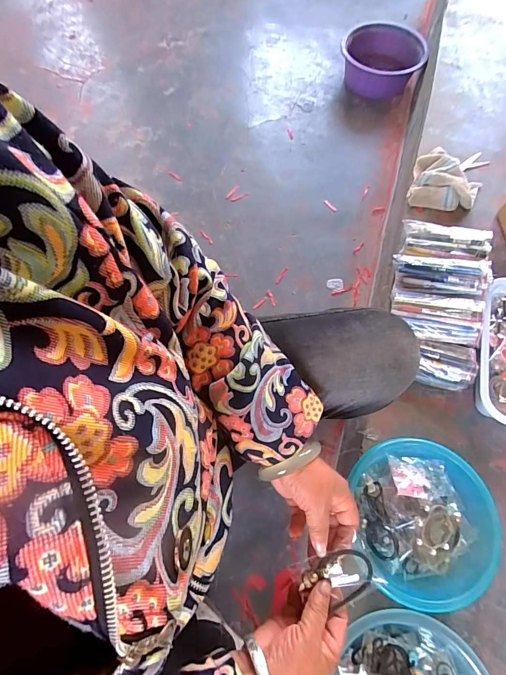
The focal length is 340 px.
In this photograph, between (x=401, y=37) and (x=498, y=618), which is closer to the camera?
(x=498, y=618)

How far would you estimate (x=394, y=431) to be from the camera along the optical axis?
0.623 meters

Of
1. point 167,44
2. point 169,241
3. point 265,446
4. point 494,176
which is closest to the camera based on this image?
point 169,241

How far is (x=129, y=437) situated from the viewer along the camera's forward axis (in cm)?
18.4

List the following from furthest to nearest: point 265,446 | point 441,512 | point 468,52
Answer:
point 468,52 → point 441,512 → point 265,446

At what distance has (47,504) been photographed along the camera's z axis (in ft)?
0.382

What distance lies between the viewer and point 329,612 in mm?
353

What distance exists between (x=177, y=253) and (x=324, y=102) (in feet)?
4.039

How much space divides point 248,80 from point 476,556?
4.935 ft

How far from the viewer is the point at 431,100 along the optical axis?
0.960 metres

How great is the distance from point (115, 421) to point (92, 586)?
0.247ft

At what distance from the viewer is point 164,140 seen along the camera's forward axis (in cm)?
120.4

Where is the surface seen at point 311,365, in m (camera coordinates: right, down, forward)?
(0.068, 0.032, 0.399)

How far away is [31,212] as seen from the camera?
0.495 ft

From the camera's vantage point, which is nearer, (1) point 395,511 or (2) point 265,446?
(2) point 265,446

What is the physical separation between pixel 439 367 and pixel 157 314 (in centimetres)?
56.3

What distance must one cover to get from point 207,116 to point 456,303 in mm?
1086

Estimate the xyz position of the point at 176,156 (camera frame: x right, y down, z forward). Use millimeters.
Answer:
(-260, -618, 1168)

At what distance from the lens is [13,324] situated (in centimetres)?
15.5

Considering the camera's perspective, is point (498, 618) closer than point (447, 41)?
Yes

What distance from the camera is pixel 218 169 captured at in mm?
1111

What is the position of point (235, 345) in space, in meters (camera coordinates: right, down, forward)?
(-0.018, 0.008, 0.341)

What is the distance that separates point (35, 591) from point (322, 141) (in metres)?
1.303
